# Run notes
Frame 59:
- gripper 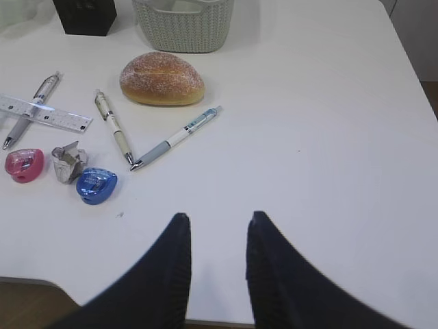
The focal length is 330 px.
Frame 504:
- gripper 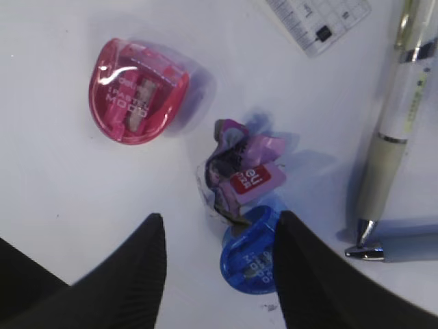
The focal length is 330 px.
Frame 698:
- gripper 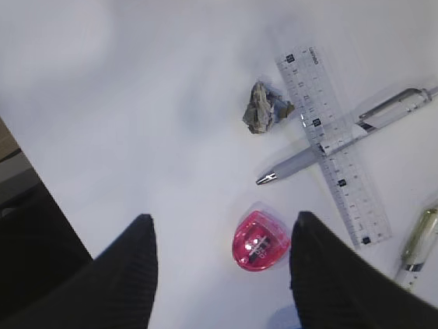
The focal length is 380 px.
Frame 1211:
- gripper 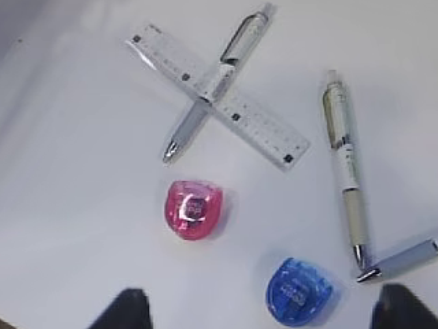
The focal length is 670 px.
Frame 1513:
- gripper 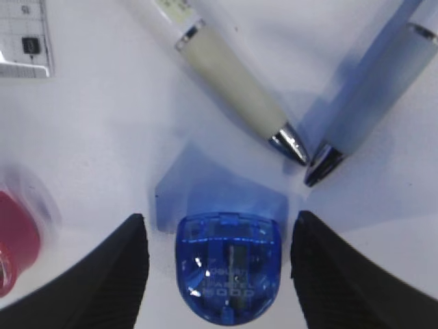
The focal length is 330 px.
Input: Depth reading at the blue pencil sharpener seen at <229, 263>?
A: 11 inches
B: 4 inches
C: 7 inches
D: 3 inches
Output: B
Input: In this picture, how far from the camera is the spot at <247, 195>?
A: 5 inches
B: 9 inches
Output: A
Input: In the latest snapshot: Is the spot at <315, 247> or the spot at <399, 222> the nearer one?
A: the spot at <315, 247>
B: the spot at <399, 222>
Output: A
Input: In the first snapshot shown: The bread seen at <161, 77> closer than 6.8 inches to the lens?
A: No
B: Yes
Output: A
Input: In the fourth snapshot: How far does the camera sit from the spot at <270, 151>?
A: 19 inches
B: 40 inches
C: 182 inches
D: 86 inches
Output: A
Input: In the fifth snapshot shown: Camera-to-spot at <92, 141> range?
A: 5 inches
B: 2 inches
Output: A
